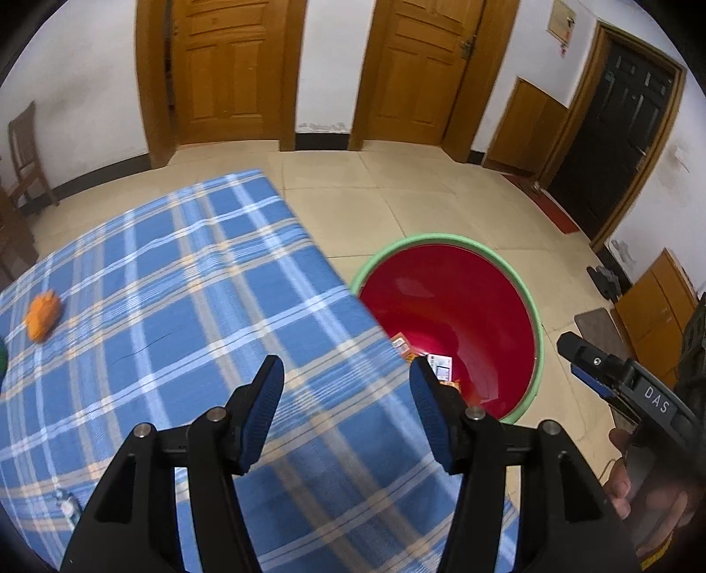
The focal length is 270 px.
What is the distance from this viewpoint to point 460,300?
1.289 feet

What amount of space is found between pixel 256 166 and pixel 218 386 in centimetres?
151.5

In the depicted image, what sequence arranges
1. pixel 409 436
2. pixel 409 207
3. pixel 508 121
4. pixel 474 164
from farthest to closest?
pixel 474 164, pixel 508 121, pixel 409 207, pixel 409 436

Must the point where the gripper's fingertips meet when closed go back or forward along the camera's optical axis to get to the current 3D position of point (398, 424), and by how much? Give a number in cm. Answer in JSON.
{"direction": "forward", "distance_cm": 3.9}

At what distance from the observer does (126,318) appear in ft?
0.598

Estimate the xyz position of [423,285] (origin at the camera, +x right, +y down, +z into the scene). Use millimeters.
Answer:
(108, -8, 388)

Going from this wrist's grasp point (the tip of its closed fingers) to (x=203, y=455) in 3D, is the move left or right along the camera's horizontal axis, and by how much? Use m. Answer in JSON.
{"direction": "left", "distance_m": 0.038}

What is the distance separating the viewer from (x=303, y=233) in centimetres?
27.0

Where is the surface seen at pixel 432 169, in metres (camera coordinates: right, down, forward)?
(0.565, -0.844, 1.678)

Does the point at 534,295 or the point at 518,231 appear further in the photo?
the point at 518,231

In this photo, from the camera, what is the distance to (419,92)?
1.568 m

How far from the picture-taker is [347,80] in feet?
4.072

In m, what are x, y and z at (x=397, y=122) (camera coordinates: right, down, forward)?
(0.361, -1.279, 1.753)

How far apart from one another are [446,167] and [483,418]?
2032mm

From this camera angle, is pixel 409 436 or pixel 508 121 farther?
pixel 508 121

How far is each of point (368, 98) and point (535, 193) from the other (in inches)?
63.31

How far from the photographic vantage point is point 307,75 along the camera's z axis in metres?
1.160

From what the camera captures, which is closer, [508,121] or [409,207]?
[409,207]

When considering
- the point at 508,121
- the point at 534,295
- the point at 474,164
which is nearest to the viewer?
the point at 534,295

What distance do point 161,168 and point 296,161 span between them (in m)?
0.931

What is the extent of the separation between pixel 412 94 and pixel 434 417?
2152mm

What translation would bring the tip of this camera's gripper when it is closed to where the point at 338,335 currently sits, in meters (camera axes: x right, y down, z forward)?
(-0.009, -0.001, 0.076)

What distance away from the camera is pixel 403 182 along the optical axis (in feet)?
4.821

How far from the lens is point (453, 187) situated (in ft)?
5.100

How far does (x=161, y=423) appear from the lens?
0.141 meters

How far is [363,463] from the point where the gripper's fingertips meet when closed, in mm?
80

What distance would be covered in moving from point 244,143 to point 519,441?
1.997 m
